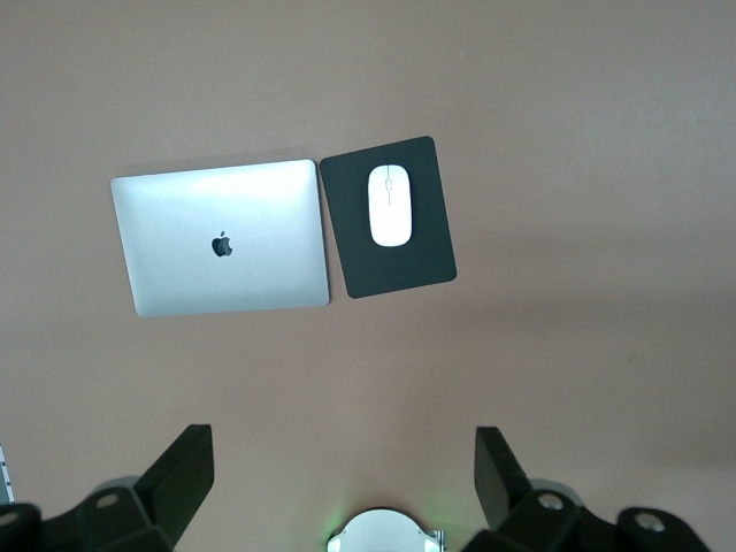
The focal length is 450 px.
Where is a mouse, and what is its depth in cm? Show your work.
Pixel: (391, 207)
Edge pixels: (390, 165), (390, 246)
Span in the image = 246 − 165 = 81 px
Physical span ≈ 11.3 cm
Distance from the camera = focal length × physical span ÷ span in the image = 450 × 11.3 ÷ 81 = 62.8 cm
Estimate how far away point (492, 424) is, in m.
0.702
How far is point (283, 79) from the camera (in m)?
0.610
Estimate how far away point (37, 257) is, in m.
0.684
